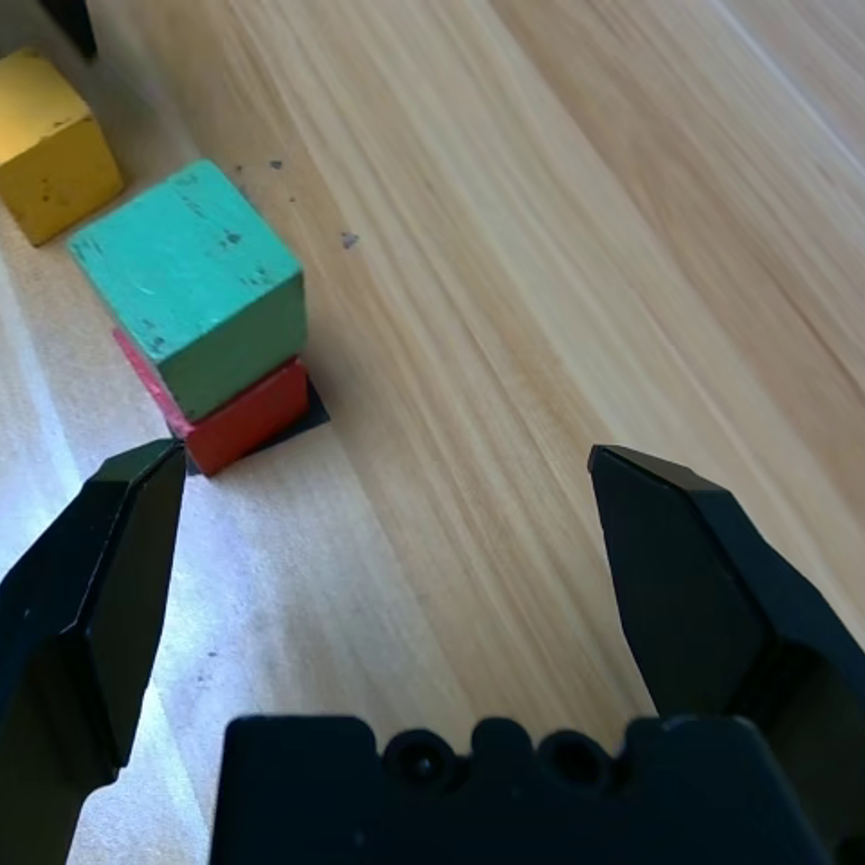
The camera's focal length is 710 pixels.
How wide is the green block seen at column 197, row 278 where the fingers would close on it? About 1.6 in across.
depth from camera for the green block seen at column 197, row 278 The green block seen at column 197, row 278 sits about 6.3 in away.
